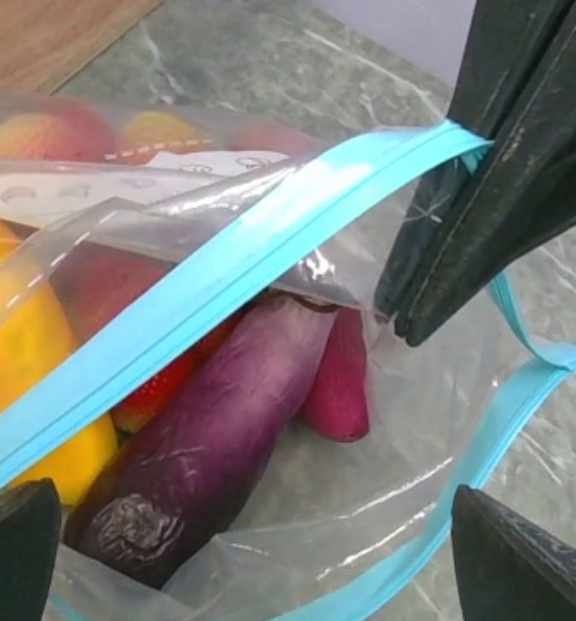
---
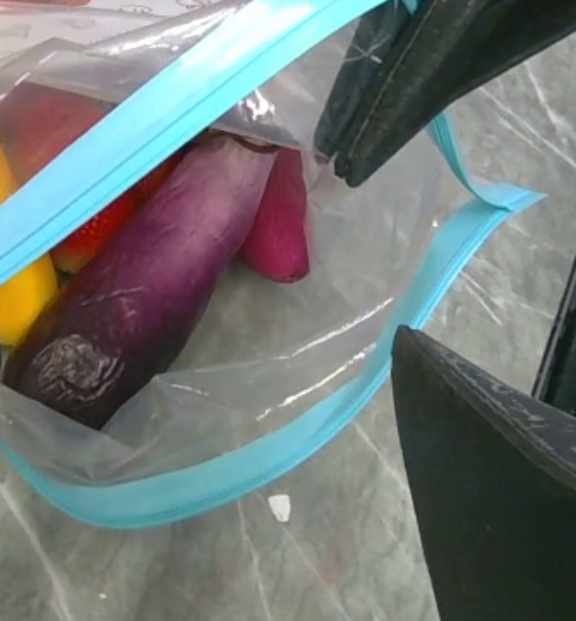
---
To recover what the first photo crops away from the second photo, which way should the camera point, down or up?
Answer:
down
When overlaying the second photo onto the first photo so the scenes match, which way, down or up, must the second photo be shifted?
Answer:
down
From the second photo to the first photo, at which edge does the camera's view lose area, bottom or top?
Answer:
bottom
